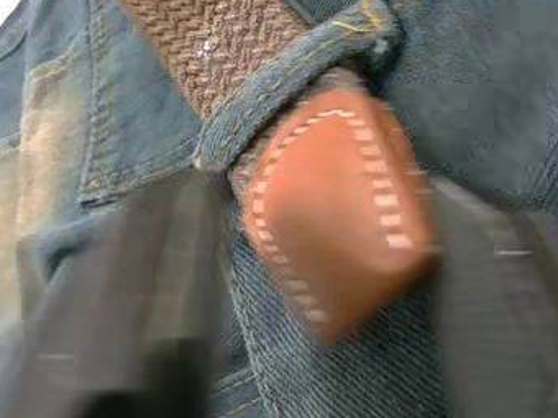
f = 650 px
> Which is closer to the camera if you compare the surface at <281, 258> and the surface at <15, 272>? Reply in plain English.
It looks like the surface at <281, 258> is nearer.
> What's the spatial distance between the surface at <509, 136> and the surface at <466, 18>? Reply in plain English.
It comes to 0.027 meters.
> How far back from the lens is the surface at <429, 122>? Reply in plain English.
0.109 meters, roughly.
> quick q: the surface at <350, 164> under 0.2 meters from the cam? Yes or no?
Yes.
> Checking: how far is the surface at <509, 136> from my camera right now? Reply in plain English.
The camera is 0.098 meters from the surface at <509, 136>.
